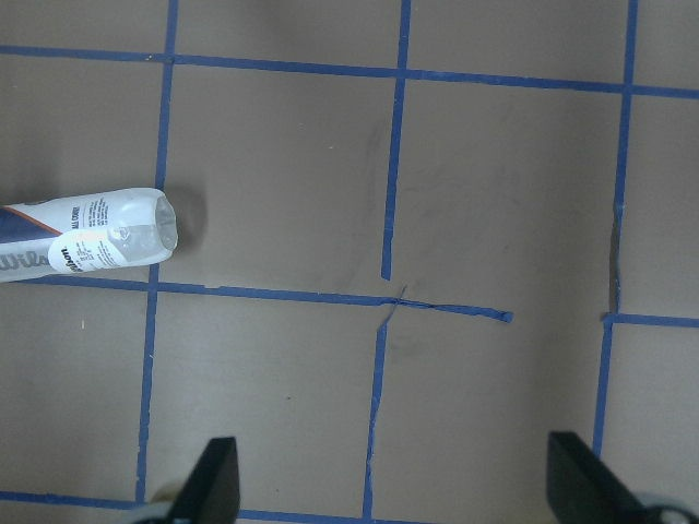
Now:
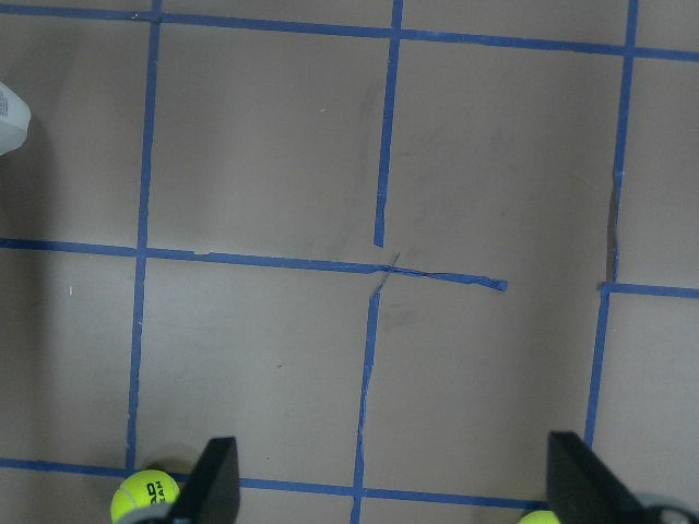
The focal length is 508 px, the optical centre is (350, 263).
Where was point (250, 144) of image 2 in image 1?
[260, 180]
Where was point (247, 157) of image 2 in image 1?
[257, 193]
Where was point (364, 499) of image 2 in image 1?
out of view
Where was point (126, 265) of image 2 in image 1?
[137, 299]
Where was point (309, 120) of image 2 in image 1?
[318, 157]
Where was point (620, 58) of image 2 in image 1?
[619, 96]
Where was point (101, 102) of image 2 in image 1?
[114, 140]
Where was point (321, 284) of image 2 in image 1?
[330, 316]
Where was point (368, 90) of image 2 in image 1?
[375, 127]
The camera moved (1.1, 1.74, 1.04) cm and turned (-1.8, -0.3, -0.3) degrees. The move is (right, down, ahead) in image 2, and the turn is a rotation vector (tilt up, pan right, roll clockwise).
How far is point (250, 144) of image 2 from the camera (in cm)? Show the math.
Match in image 1: (260, 180)
Lens distortion: small
With the camera's turn undone = (260, 180) rotated by (1.8, 0.3, 0.3) degrees = (263, 163)
Disparity in y = 163 − 144 = 19 px
Pixels from centre = 163 − 263 = -100 px
Depth = (focal length × move down − pixels from centre × move ahead) / disparity = (508 × 1.74 − (-100) × 1.04) / 19 = (883.92 − (-104)) / 19 = 987.92 / 19 = 52.0 cm
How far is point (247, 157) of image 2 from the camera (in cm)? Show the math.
Match in image 1: (257, 193)
Lens distortion: small
With the camera's turn undone = (257, 193) rotated by (1.8, 0.3, 0.3) degrees = (260, 176)
Disparity in y = 176 − 157 = 19 px
Pixels from centre = 176 − 263 = -87 px
Depth = (focal length × move down − pixels from centre × move ahead) / disparity = (508 × 1.74 − (-87) × 1.04) / 19 = (883.92 − (-90.48)) / 19 = 974.4 / 19 = 51.3 cm
